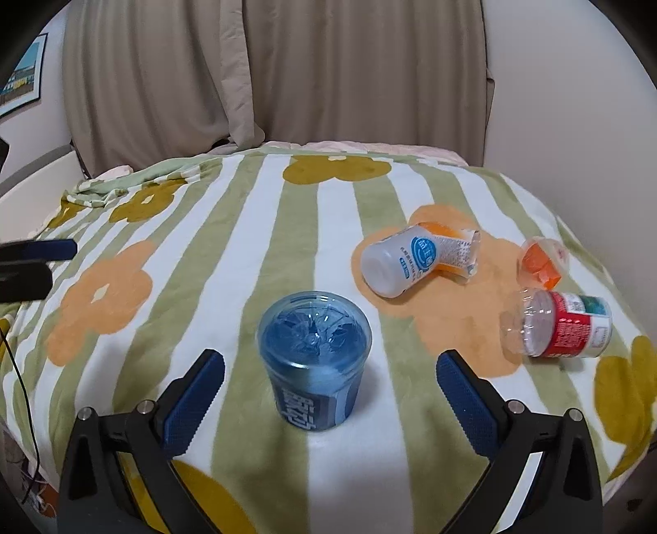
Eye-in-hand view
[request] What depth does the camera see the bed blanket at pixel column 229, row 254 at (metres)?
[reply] I'd say 0.316 m.
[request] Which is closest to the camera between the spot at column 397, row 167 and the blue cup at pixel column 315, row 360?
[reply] That's the blue cup at pixel column 315, row 360.
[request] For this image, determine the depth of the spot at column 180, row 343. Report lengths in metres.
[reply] It's 0.208 m away.
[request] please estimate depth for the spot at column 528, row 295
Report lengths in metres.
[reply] Estimated at 0.157 m.
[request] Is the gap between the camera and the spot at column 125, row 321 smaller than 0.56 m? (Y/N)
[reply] Y
